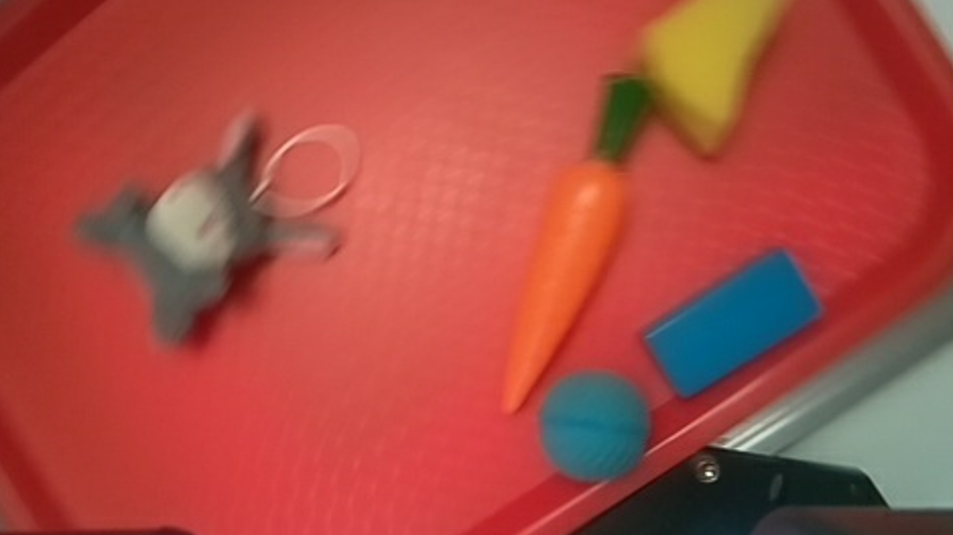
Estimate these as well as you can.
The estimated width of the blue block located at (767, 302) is thirty-one millimetres.
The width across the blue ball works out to thirty-eight millimetres.
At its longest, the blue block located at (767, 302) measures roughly sixty-two millimetres.
